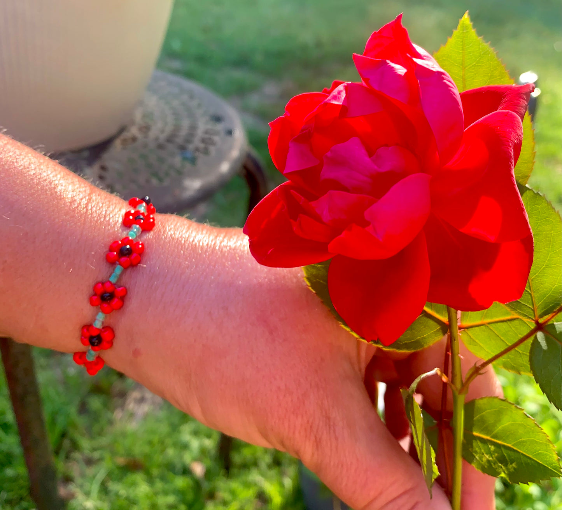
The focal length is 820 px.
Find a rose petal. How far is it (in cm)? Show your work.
Pixel: (427, 80)
Endpoints: (377, 30), (461, 139)
Apparent span = √((461 - 377)² + (139 - 30)²) = 138 px
Physical span ≈ 3.5 cm
Distance = focal length × physical span / apparent span = 820 × 3.5 / 138 = 20.8 cm
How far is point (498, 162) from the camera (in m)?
0.210
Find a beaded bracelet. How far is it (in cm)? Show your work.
Pixel: (109, 287)
Endpoints: (86, 369), (145, 196)
Apparent span = √((145 - 86)² + (369 - 196)²) = 183 px
Physical span ≈ 6.4 cm
Distance = focal length × physical span / apparent span = 820 × 6.4 / 183 = 28.7 cm
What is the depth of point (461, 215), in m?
0.211
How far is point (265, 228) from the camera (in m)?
0.230
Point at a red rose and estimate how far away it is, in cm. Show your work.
Pixel: (399, 189)
Endpoints: (370, 39), (419, 312)
Apparent span = √((419 - 370)² + (312 - 39)²) = 277 px
Physical span ≈ 7.3 cm
Distance = focal length × physical span / apparent span = 820 × 7.3 / 277 = 21.6 cm
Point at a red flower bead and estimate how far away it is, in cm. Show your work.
Pixel: (125, 252)
Endpoints: (105, 255), (144, 249)
Apparent span = √((144 - 105)² + (255 - 249)²) = 39 px
Physical span ≈ 1.3 cm
Distance = focal length × physical span / apparent span = 820 × 1.3 / 39 = 27.3 cm
